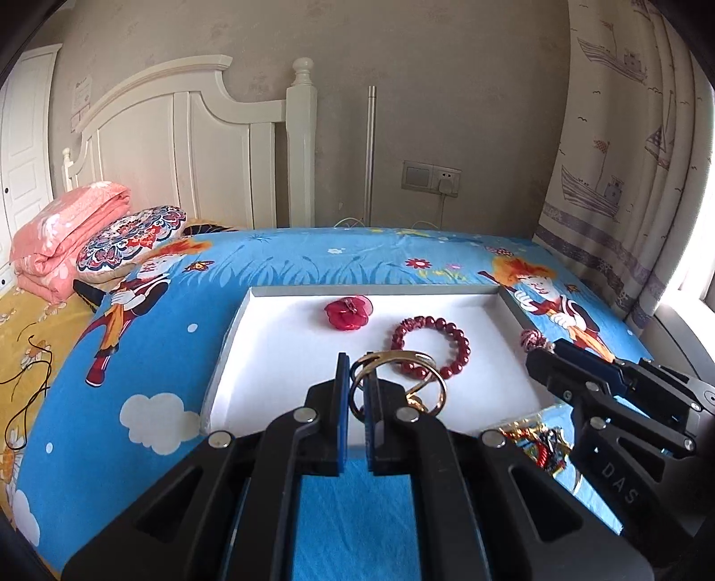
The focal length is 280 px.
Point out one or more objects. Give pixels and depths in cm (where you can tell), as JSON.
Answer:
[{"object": "tray", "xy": [233, 331], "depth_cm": 21.9}, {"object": "gold rings", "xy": [399, 380]}]

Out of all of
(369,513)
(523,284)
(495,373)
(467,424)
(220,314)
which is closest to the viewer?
(369,513)

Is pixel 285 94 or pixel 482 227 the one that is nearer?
pixel 285 94

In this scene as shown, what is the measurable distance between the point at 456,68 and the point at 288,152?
55.0cm

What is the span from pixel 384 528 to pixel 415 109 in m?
0.850

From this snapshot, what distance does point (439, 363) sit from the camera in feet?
0.775

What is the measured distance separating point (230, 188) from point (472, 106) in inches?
30.73

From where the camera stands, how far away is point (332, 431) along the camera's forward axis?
0.070 m

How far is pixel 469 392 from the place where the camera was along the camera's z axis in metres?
0.209

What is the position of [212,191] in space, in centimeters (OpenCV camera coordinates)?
(-48.3, -34.3, 78.5)

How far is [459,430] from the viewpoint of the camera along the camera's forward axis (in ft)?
0.591

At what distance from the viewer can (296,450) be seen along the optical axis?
0.061 meters

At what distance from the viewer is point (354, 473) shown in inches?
6.08

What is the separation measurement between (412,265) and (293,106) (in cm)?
56.9

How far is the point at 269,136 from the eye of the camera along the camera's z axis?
67.9cm

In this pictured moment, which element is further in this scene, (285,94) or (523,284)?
(285,94)

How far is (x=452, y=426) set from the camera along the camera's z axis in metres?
0.183

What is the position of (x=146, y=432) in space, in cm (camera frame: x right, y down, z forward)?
(-16.8, 11.1, 15.1)
